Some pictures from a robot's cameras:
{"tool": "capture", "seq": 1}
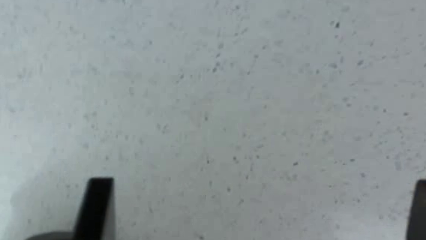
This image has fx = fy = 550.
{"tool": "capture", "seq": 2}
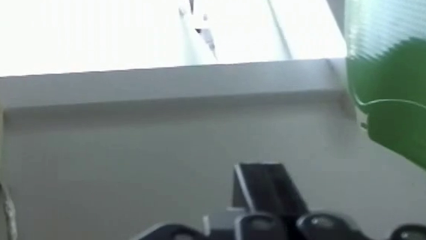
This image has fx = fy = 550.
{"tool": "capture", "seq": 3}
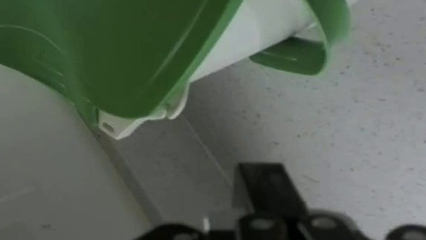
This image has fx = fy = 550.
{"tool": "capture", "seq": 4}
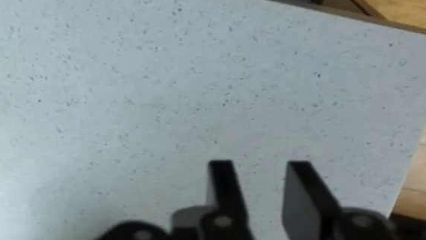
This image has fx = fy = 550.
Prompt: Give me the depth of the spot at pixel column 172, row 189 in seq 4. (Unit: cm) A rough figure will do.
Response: About 59 cm

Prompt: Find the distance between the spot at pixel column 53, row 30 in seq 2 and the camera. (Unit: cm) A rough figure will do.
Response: About 66 cm

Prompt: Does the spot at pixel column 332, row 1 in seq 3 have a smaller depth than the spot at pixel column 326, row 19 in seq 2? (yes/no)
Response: Yes

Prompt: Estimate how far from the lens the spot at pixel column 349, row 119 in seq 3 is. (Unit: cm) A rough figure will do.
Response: About 48 cm

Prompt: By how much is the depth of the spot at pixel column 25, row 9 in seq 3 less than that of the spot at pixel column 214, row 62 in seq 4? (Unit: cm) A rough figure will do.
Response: 21 cm

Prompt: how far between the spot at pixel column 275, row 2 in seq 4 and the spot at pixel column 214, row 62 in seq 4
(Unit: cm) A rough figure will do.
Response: About 8 cm

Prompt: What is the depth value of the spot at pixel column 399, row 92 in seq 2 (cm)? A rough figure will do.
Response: About 32 cm

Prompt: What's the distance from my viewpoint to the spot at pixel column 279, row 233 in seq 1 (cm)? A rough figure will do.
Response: About 48 cm

